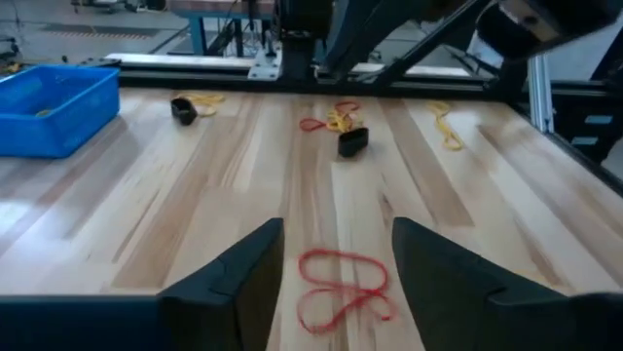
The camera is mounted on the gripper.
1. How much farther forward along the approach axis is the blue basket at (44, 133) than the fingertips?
around 0.22 metres
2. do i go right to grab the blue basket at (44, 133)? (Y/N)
N
